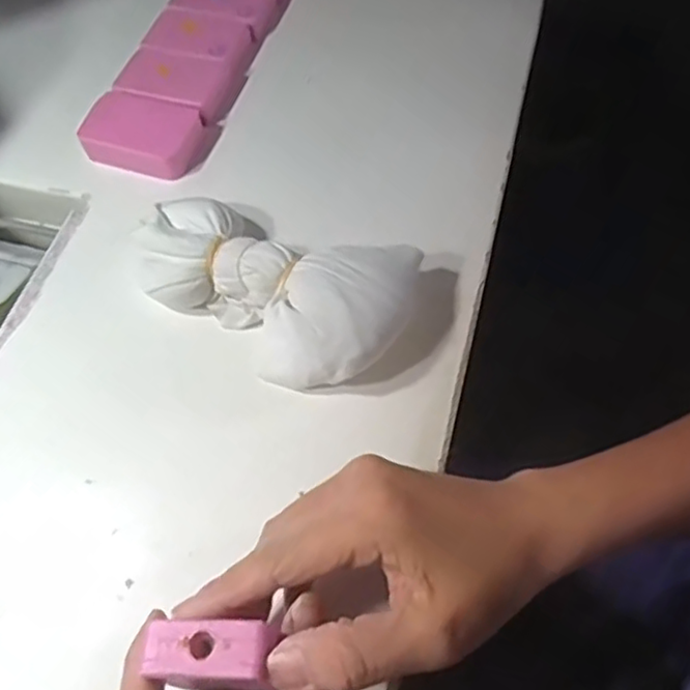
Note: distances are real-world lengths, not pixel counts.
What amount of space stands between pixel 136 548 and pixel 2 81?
0.369 m

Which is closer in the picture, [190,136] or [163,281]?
[163,281]

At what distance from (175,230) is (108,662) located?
0.734 ft

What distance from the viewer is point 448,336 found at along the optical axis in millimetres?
379

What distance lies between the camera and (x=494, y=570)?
250mm

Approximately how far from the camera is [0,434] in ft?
1.194

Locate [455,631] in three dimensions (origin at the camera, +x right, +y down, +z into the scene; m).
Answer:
(0.038, 0.098, 0.236)

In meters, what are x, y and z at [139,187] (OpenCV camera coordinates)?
(-0.133, -0.102, 0.443)

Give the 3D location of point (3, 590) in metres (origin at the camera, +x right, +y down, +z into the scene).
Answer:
(-0.161, 0.115, 0.323)

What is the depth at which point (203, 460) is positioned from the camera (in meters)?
0.356

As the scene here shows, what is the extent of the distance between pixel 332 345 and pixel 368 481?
0.098 meters

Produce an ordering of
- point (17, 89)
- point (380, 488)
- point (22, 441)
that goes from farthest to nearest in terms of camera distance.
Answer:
1. point (17, 89)
2. point (22, 441)
3. point (380, 488)

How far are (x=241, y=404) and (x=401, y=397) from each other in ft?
0.279

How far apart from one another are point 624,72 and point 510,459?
0.772 m

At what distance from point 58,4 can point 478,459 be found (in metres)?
1.136

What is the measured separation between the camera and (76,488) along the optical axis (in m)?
0.349

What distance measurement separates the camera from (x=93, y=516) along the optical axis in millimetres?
341

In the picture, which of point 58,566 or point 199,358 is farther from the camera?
point 199,358

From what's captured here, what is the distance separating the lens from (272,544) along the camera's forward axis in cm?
24.7

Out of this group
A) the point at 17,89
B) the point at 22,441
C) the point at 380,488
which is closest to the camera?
the point at 380,488

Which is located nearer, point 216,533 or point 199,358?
point 216,533

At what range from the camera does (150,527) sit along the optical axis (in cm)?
33.7

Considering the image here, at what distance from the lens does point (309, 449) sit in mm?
348
